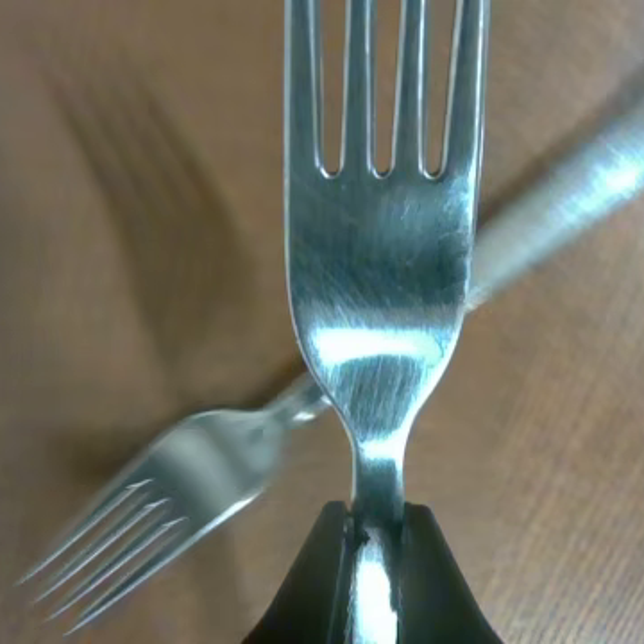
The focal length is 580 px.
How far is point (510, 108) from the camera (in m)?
0.126
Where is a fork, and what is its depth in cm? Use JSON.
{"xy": [380, 224], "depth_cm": 8.2}
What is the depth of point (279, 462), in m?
0.149
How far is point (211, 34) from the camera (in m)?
0.126
